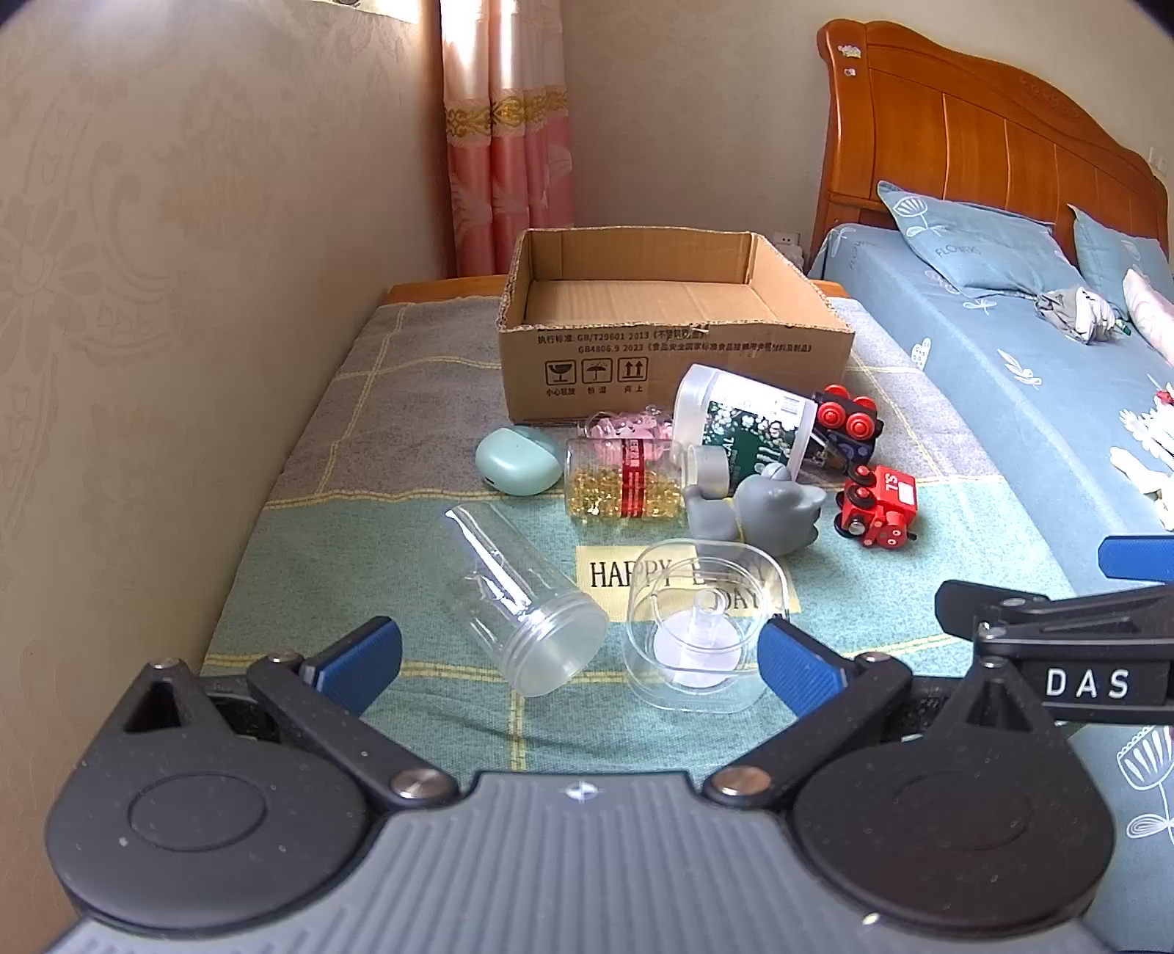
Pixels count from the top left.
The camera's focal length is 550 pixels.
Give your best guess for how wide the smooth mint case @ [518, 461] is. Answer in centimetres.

5.6cm

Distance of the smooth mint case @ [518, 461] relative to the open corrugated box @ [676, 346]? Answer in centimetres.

12.9cm

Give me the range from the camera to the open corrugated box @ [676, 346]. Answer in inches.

13.8in

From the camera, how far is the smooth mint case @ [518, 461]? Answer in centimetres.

33.6cm

